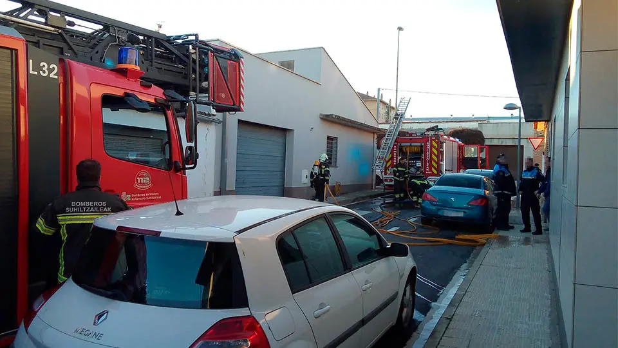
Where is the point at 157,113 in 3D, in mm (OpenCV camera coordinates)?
(-1587, -630, 4820)

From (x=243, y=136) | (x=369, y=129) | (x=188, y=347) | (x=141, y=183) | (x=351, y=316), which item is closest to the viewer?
(x=188, y=347)

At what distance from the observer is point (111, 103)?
4293 mm

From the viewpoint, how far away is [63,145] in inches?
151

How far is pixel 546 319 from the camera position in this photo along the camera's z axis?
502 centimetres

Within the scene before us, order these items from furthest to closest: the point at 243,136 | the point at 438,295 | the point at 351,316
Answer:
the point at 243,136 > the point at 438,295 > the point at 351,316

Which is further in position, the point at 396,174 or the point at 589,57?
the point at 396,174

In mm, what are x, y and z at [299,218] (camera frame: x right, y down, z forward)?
(-67, 300, 3090)

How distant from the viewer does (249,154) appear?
14633mm

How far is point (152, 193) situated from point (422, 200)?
802 centimetres

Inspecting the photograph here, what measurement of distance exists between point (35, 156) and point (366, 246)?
275 centimetres

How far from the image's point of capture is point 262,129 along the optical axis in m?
15.3

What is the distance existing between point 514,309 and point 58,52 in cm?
557

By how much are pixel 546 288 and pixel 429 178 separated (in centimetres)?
1234

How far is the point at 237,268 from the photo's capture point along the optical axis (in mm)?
2432

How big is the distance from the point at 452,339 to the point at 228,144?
382 inches

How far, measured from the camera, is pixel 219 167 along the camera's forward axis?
42.2ft

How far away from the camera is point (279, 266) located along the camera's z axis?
2660mm

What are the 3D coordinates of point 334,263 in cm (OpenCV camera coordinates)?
(18, 65, 334)

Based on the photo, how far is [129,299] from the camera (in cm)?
245

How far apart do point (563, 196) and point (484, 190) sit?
255 inches

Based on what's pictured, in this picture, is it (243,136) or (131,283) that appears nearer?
(131,283)
